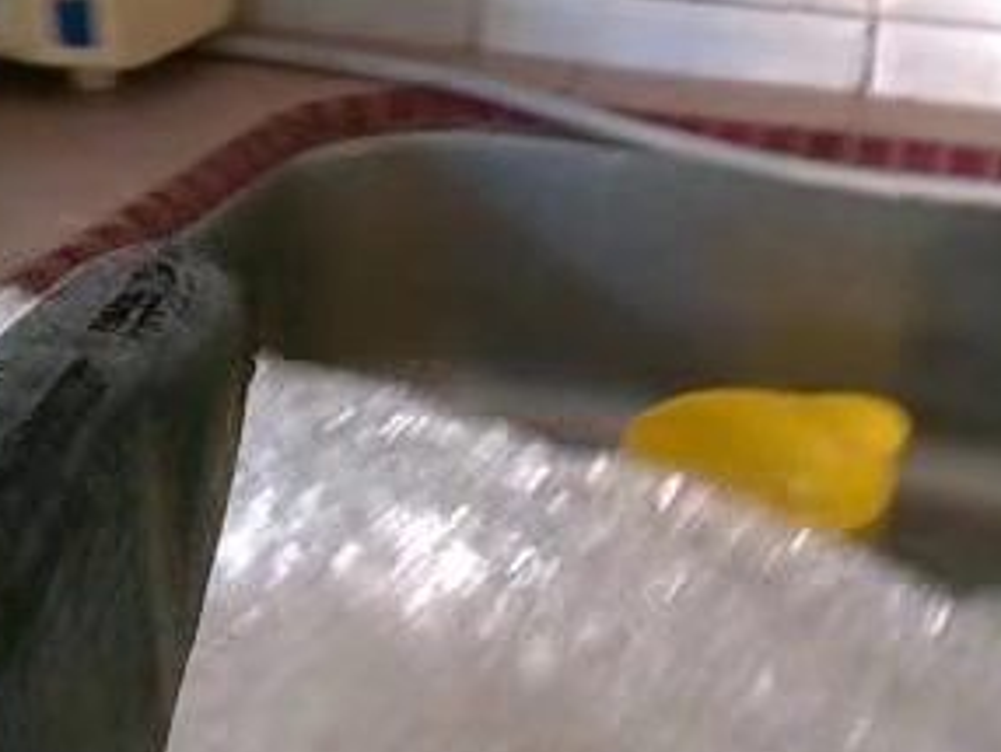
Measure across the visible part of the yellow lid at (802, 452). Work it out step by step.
Real span: about 10.5 cm
Endpoints: (643, 416), (902, 476)
Span in pixels = sqrt((902 - 643)^2 + (476 - 416)^2) = 266 px
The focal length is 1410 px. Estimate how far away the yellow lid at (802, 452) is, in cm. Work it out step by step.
Depth = focal length * real span / span in pixels = 1410 * 10.5 / 266 = 55.7 cm
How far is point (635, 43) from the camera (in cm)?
67.1
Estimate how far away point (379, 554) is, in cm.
24.9
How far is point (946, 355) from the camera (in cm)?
58.6
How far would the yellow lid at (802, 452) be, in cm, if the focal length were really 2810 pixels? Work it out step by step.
Depth = focal length * real span / span in pixels = 2810 * 10.5 / 266 = 110.9 cm
